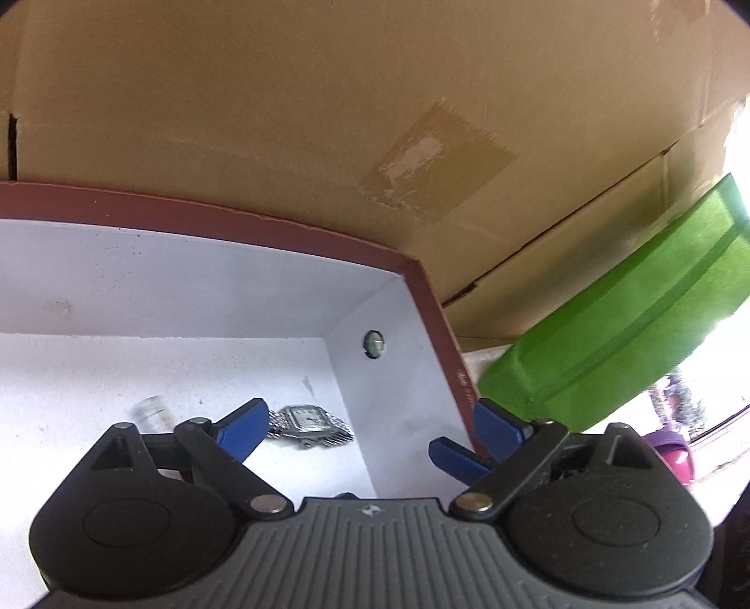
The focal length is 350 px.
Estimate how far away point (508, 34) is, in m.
0.086
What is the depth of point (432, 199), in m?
0.176
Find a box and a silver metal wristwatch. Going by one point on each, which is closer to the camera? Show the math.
Box: at (151, 412), depth ~ 15.6 cm
Silver metal wristwatch: at (307, 424), depth ~ 20.9 cm
Compare the depths: 15.6 < 20.9
Closer to the camera: box
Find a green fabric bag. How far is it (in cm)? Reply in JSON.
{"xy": [624, 328], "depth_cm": 25.4}
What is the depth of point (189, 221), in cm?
12.4
